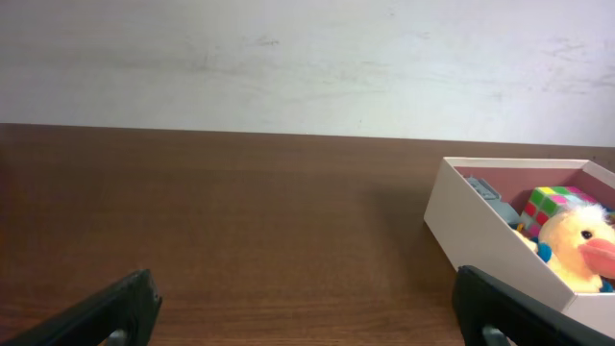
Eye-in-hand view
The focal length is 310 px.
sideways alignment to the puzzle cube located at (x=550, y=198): right: 11.3 inches
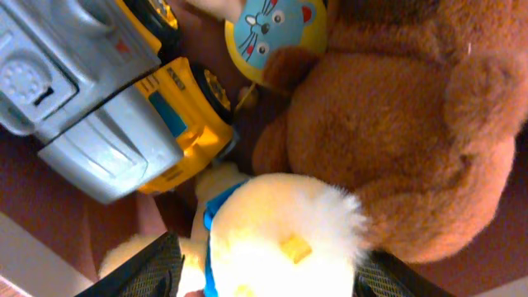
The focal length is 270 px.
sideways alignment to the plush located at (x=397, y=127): right: 1.5 inches
